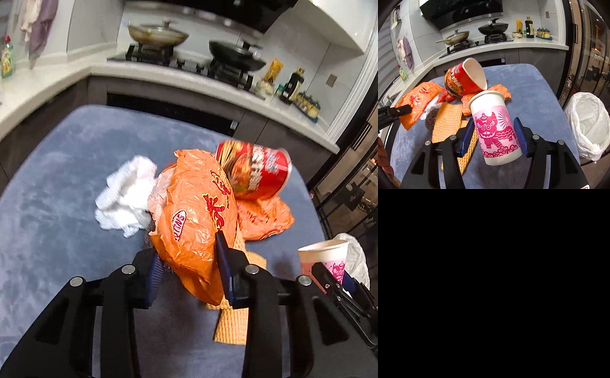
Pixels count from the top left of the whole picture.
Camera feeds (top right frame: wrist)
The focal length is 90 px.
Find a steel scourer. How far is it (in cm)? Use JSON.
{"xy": [430, 117], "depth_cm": 20.9}
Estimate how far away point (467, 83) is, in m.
0.221
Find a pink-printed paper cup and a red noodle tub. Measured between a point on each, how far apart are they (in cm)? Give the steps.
Pink-printed paper cup: pixel (494, 126), depth ≈ 8.8 cm
Red noodle tub: pixel (459, 81), depth ≈ 21.4 cm
Offset in the image plane ≈ 11.4 cm
Depth offset = 21.4 - 8.8 = 12.6 cm
Total distance = √(offset in the image plane² + depth offset²) = √(11.4² + 12.6²) = 17.0 cm
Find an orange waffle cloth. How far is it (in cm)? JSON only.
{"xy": [448, 122], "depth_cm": 19.0}
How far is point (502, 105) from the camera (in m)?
0.103
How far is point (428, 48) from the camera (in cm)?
71.4
